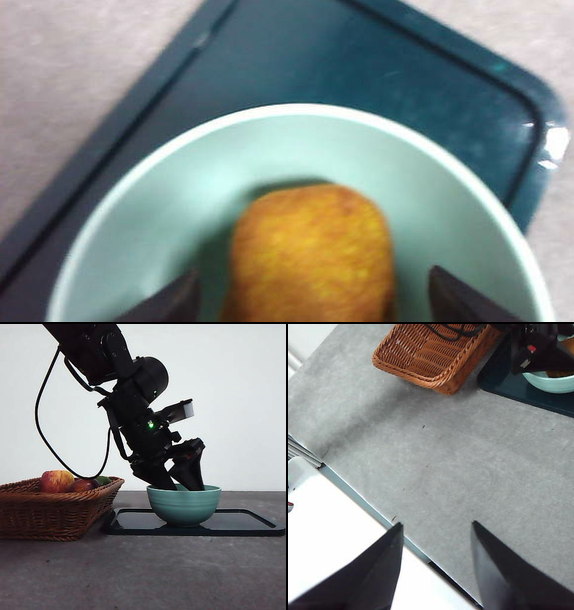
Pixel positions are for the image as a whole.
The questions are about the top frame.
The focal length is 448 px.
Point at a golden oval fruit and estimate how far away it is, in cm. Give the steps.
Position in the image: (311, 311)
Edges: (226, 297), (395, 297)
Size in the image = 395 - 226 = 169 px
Actual size ≈ 4.9 cm
Depth = focal length × actual size / size in the image = 448 × 4.9 / 169 = 13.0 cm
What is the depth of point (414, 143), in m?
0.13
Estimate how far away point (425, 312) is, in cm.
15.3
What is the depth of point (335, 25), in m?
0.20
